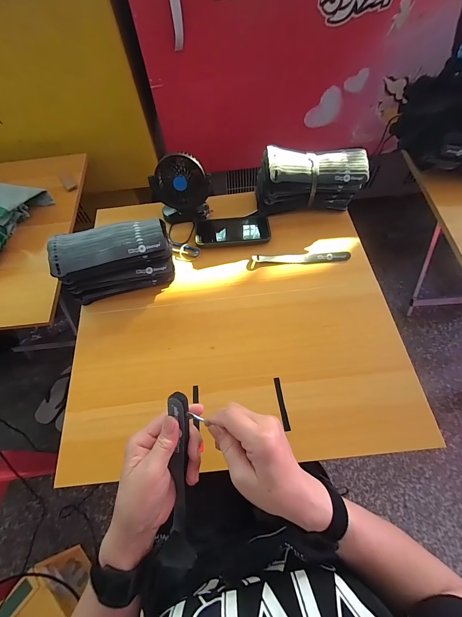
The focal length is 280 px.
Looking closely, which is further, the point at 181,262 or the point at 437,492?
the point at 437,492

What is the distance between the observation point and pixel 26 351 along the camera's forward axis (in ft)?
3.55

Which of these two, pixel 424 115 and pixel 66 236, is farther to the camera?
pixel 424 115

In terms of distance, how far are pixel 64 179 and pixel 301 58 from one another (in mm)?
746

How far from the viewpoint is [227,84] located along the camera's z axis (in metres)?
0.82

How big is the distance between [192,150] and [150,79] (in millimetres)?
206

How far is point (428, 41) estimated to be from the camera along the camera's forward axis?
0.78 metres

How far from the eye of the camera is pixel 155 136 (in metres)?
0.94

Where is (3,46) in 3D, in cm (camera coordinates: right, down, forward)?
(-62.0, -71.2, 75.5)

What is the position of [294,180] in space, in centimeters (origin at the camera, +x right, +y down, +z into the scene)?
(13.0, -26.3, 58.2)

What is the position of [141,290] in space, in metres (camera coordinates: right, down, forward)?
(-0.185, -0.037, 0.563)

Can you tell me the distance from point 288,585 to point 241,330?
1.222 feet

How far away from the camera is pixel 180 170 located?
56.3 centimetres

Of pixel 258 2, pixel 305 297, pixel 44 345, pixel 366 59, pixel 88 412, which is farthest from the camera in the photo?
pixel 44 345

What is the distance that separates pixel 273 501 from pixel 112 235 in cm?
47.5

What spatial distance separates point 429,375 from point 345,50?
3.424ft

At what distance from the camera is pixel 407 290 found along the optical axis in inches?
45.43

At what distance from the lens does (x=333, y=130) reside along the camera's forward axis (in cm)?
95.6

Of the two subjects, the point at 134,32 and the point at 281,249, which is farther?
the point at 134,32

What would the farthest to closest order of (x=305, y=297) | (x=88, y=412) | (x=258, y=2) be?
(x=258, y=2), (x=305, y=297), (x=88, y=412)

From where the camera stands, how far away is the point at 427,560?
289 mm

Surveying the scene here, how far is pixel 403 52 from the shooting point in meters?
0.79

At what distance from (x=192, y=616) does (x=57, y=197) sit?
0.94 metres
